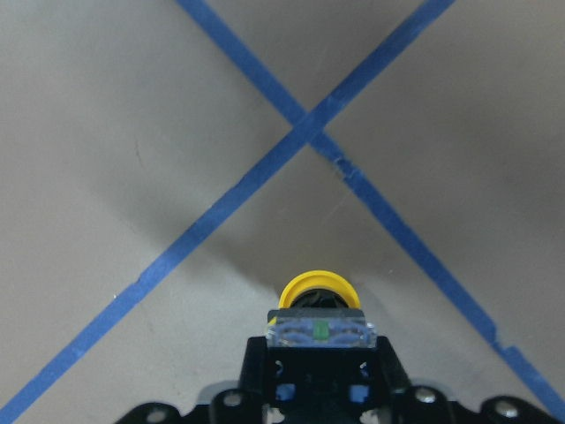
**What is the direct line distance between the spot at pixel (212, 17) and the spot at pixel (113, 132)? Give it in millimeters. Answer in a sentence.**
From the spot at pixel (212, 17) to the spot at pixel (113, 132) it is 75mm.

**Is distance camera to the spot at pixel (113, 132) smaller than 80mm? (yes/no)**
No

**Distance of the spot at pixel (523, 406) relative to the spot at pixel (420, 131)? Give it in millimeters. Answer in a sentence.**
As the crow flies, the spot at pixel (420, 131) to the spot at pixel (523, 406) is 137mm.

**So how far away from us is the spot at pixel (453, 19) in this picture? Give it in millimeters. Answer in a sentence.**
The camera is separated from the spot at pixel (453, 19) by 198mm.

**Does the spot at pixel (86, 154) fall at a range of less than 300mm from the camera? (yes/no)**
Yes

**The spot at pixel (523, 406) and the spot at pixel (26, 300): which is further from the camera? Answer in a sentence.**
Comparing the spot at pixel (26, 300) and the spot at pixel (523, 406), the more distant object is the spot at pixel (26, 300).

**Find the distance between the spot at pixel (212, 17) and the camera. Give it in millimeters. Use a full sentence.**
The distance from the camera to the spot at pixel (212, 17) comes out to 198mm.

